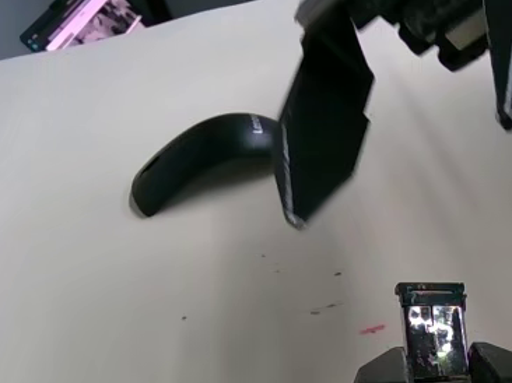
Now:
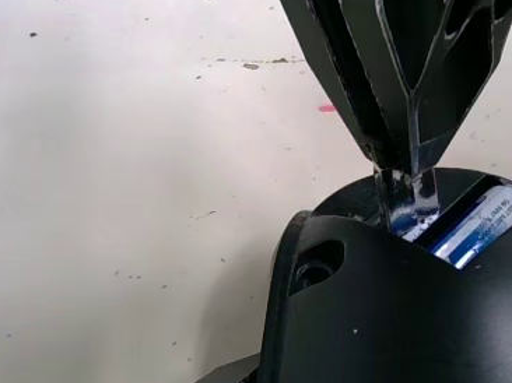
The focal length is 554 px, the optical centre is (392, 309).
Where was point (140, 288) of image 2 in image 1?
out of view
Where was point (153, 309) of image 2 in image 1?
out of view
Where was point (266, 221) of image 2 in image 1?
out of view
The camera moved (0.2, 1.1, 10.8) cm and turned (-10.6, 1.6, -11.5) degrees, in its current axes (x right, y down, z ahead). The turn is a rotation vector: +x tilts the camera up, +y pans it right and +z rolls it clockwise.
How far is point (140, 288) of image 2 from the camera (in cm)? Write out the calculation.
Match in image 1: out of view, so can't triangulate
Depth ≈ 11.1 cm
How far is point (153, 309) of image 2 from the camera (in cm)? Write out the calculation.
Match in image 1: out of view, so can't triangulate
Depth ≈ 10.8 cm
